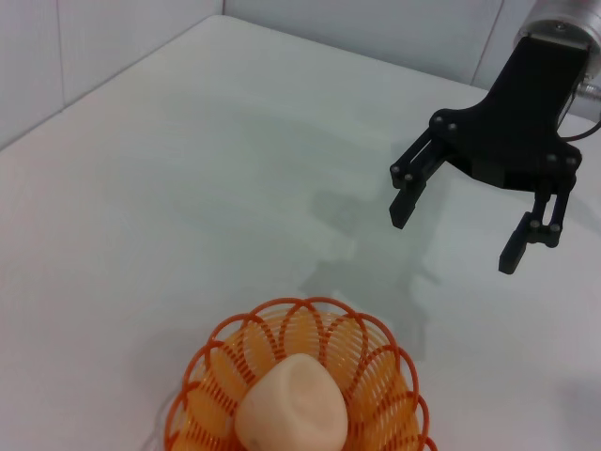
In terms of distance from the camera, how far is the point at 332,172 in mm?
572

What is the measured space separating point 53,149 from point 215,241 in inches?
7.15

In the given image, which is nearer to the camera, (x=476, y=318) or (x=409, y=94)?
(x=476, y=318)

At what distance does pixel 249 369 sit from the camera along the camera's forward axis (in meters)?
0.334

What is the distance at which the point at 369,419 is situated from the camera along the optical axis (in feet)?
1.070

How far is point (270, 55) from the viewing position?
77.5cm

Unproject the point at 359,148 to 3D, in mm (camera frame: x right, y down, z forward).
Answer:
(70, -86, 619)

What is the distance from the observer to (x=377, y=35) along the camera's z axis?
854 millimetres

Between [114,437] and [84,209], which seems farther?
[84,209]

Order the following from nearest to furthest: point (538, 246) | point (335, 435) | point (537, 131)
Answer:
point (335, 435) → point (537, 131) → point (538, 246)

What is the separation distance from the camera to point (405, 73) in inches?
31.77

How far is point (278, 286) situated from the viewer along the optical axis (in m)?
0.436

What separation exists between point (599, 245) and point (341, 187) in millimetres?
255

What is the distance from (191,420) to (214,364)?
0.034 meters

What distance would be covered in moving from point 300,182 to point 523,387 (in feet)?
0.861

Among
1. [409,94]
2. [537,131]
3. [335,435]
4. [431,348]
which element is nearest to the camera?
[335,435]

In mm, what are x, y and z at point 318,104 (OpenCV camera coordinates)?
(29, -147, 683)

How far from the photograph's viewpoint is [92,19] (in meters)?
0.576

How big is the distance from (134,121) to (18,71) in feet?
0.383

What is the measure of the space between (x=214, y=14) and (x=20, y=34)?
424mm

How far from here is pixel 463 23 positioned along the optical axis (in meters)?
0.809

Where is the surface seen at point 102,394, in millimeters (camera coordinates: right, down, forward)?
(-113, 98, 341)

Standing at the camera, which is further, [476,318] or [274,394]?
[476,318]
